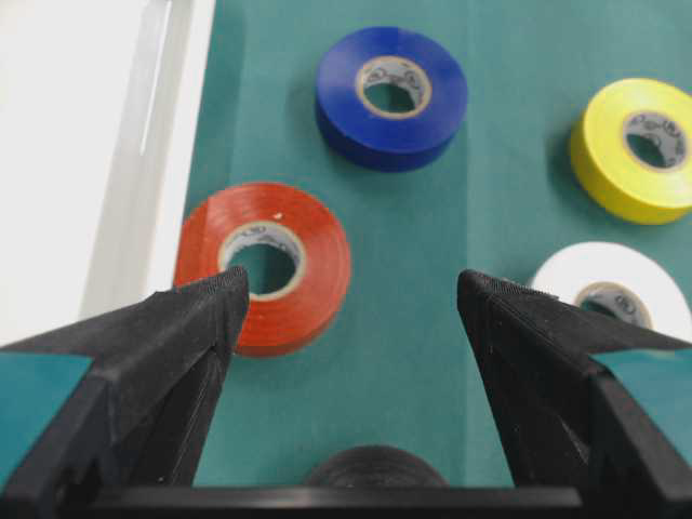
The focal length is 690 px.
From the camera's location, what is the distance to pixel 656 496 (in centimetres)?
7.8

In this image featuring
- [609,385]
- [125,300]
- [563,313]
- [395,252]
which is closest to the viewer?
[609,385]

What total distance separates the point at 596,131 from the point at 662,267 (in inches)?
2.91

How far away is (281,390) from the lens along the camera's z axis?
28.7cm

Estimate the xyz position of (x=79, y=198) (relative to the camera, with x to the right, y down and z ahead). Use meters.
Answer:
(-0.115, -0.025, 0.308)

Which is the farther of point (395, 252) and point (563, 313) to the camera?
point (395, 252)

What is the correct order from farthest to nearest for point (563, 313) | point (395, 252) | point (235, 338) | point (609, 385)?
point (395, 252) → point (235, 338) → point (563, 313) → point (609, 385)

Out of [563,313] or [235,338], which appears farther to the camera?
[235,338]

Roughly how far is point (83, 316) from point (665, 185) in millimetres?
274

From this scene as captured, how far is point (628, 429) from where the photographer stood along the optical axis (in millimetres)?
85

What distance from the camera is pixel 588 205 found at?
1.122 feet

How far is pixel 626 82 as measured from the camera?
351 millimetres

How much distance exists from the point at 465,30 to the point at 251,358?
0.706 ft

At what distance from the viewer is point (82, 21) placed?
346 millimetres

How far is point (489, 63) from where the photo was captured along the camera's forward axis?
369mm

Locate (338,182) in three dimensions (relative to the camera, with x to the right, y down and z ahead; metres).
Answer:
(0.002, -0.035, 0.330)

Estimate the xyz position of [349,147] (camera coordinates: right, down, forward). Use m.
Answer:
(0.007, -0.050, 0.325)

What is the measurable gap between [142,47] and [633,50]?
0.268 m

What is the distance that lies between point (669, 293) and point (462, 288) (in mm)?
184

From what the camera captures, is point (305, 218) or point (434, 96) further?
point (434, 96)

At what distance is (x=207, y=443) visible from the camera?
0.275 m

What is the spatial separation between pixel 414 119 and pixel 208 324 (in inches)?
8.54

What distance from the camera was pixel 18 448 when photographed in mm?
89
